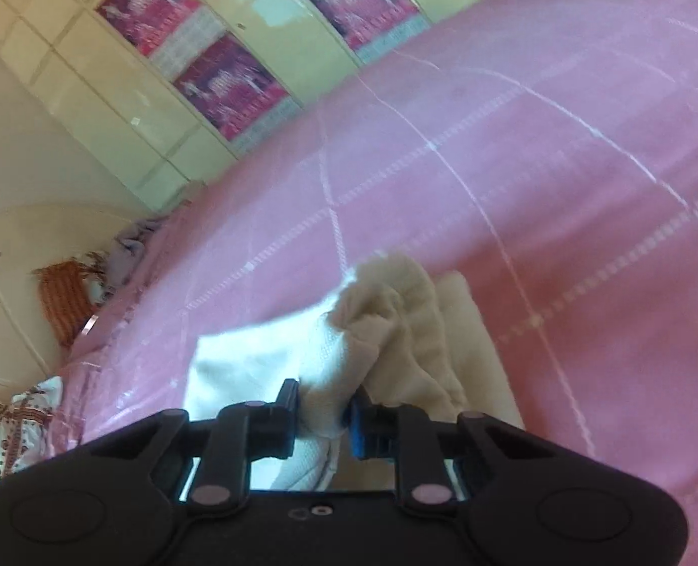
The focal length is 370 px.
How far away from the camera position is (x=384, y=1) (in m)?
1.396

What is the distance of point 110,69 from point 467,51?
67.88 inches

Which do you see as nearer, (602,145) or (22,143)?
(602,145)

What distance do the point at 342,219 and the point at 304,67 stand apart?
1469mm

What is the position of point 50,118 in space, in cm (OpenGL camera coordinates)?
(-160.1, 93.6, -142.2)

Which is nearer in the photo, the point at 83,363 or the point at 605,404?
the point at 605,404

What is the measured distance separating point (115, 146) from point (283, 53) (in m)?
1.013

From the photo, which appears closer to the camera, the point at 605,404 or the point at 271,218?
the point at 605,404

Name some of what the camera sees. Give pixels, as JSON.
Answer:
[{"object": "pants", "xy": [332, 374]}]

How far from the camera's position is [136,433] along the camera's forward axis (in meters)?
0.071

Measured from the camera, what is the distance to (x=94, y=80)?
4.587 ft

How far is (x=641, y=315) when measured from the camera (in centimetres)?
17.2

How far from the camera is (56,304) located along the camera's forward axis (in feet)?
3.268

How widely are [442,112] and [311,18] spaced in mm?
1393

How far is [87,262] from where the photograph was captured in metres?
1.180

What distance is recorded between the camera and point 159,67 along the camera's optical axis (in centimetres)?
144.8

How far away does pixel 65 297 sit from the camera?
1028 mm

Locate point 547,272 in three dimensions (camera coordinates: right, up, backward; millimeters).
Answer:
(140, 9, -238)
